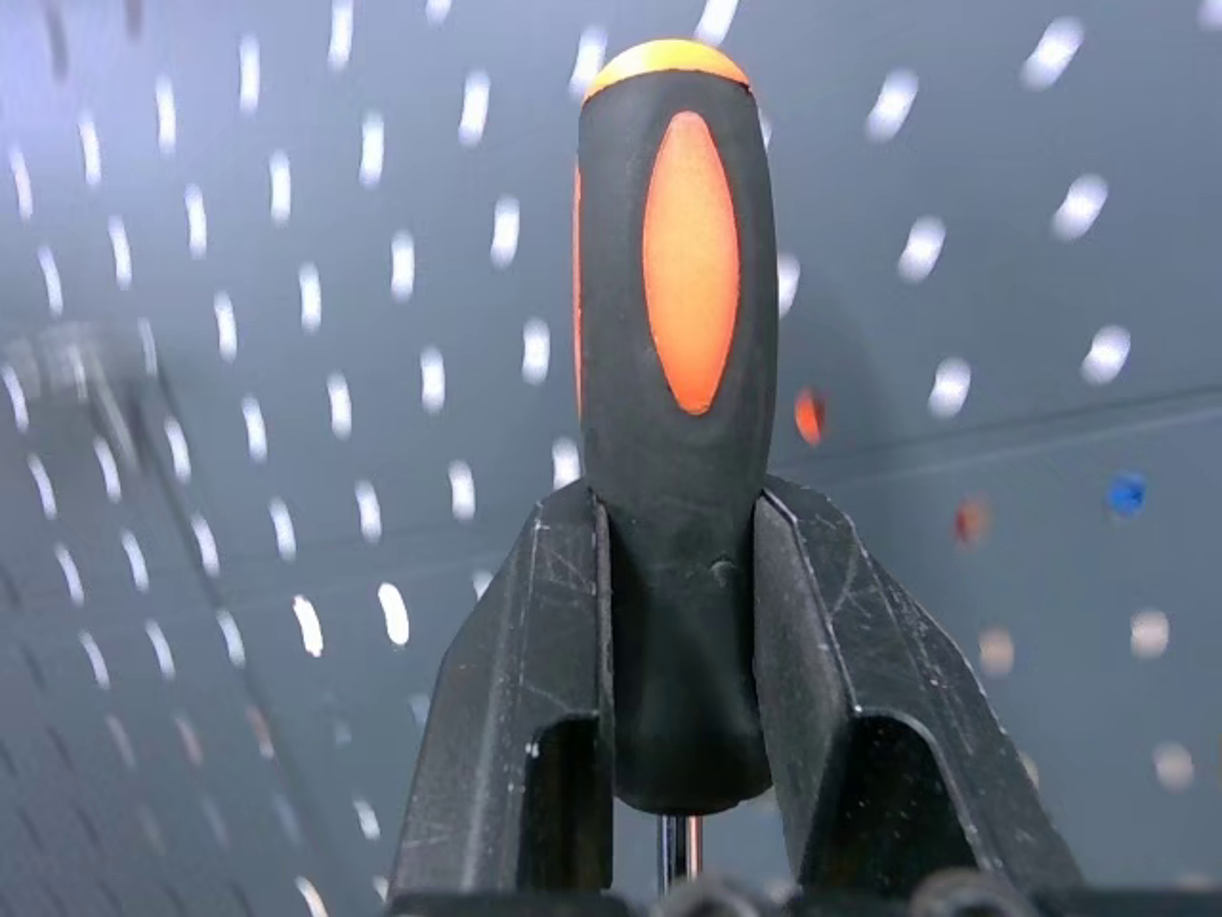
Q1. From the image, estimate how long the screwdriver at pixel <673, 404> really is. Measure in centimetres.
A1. 8.6 cm

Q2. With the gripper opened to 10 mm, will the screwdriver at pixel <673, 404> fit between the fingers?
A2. no

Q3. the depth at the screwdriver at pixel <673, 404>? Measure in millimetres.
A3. 80 mm

